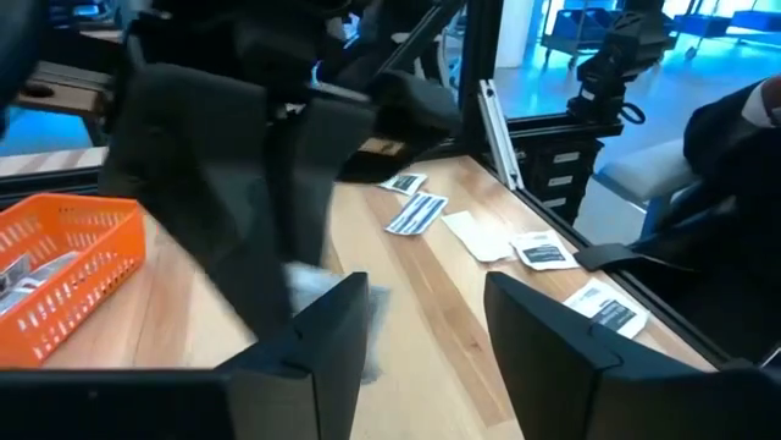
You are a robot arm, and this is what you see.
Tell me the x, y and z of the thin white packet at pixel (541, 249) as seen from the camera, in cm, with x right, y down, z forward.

(15.2, 2.7, 40.4)

